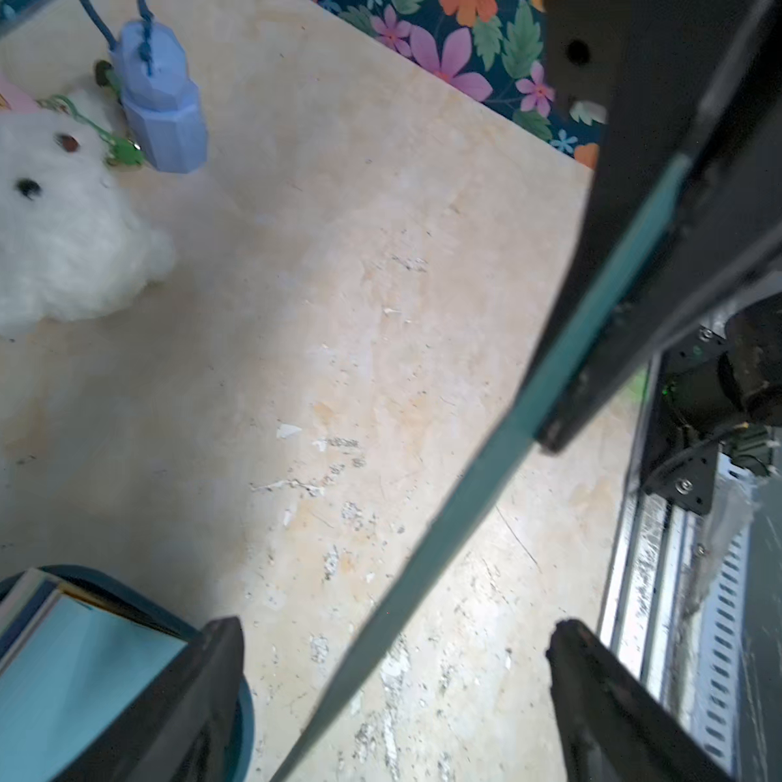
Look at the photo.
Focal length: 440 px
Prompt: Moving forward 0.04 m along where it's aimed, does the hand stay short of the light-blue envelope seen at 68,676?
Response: Yes

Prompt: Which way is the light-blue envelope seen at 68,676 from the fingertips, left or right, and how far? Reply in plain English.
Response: 0.16 m left, more or less.

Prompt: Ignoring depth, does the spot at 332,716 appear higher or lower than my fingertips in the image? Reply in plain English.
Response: In the image, the spot at 332,716 appears lower than the fingertips.

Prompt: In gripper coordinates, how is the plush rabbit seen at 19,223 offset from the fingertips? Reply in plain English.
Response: Estimate: 0.23 m left, 0.06 m up and 0.22 m forward.

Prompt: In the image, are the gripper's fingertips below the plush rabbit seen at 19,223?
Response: Yes.

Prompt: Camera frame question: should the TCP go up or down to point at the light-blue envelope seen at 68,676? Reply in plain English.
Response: In the picture, down.

